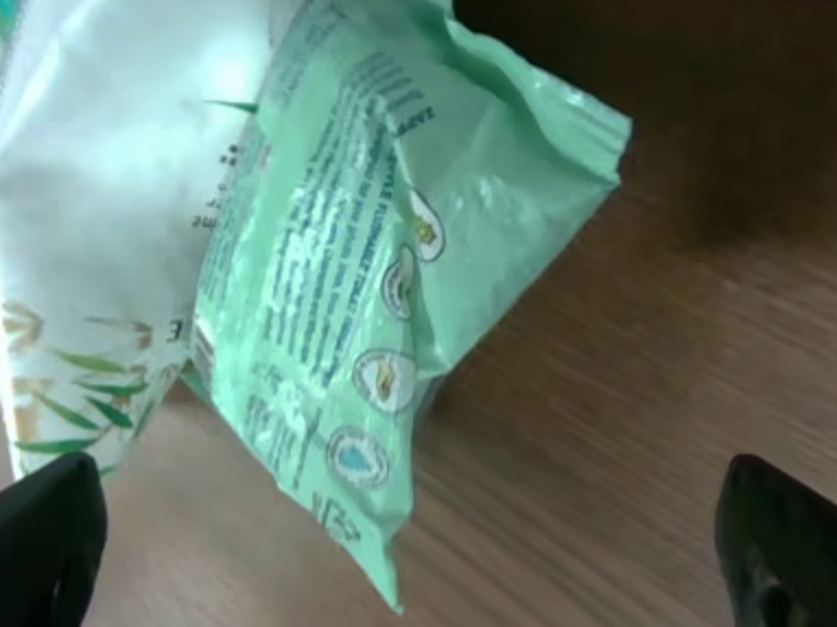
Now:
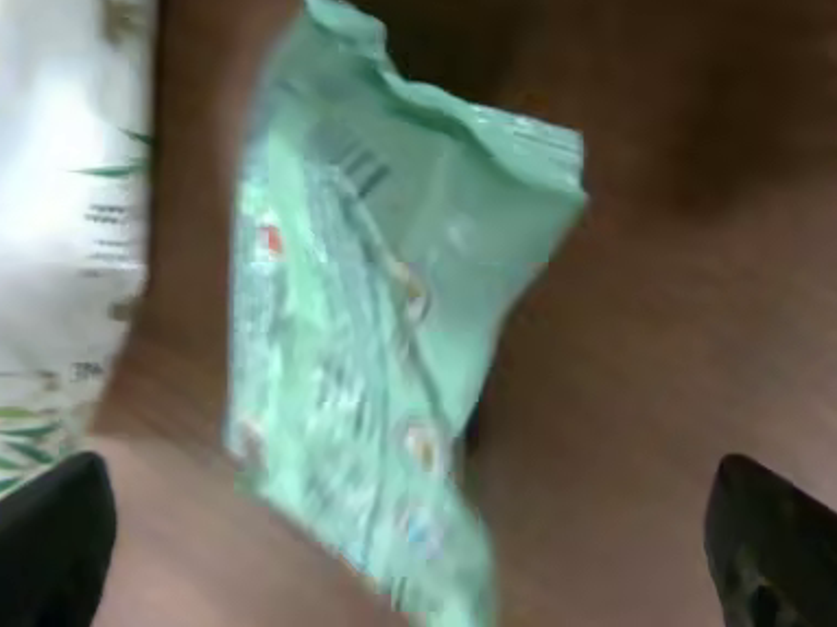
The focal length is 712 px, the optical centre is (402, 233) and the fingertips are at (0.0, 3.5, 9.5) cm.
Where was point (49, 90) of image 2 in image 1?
[221, 0]
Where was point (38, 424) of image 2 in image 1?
[124, 382]
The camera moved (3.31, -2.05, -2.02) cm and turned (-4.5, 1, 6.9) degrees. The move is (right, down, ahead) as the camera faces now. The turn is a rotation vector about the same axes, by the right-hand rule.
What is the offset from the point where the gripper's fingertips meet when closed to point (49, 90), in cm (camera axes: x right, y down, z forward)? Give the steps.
Match in image 1: (221, 0)
Lens distortion: small
With the camera's turn undone = (221, 0) rotated by (4.5, -1, -6.9) degrees = (171, -40)
Parallax in y = -40 - 90 = -130 px
Pixels from centre = -40 - 233 = -273 px
Depth = (focal length * move down - pixels from centre * move ahead) / parallax = (712 * (-2.05) - (-273) * (-2.02)) / (-130) = (-1459.6 - 551.46) / (-130) = -2011.06 / (-130) = 15.5 cm
Right of the camera = (x - centre x) * depth / focal length = (49 - 402) * 15.5 / 712 = -7.7 cm
Down from the camera = (y - centre y) * depth / focal length = (90 - 233) * 15.5 / 712 = -3.1 cm
From the fingertips = (right, down, depth) - fingertips = (-7.7, -3.1, 15.5) - (0.0, 3.5, 9.5) = (-7.7, -6.6, 6.0) cm
Between the fingers? no
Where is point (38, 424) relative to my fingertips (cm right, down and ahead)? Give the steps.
Match in image 1: (124, 382)
Lens distortion: small
With the camera's turn undone = (124, 382) rotated by (4.5, -1, -6.9) degrees = (130, 358)
Parallax in x = 130 - 38 = 92 px
Pixels from centre = 130 - 402 = -272 px
Depth = (focal length * move right - pixels from centre * move ahead) / parallax = (712 * 3.31 - (-272) * (-2.02)) / 92 = (2356.72 - 549.44) / 92 = 1807.28 / 92 = 19.6 cm
Right of the camera ~ -10.1 cm
Down from the camera ~ 5.4 cm
From the fingertips = (right, down, depth) - fingertips = (-10.1, 5.4, 19.6) - (0.0, 3.5, 9.5) = (-10.1, 1.9, 10.1) cm
Between the fingers? no
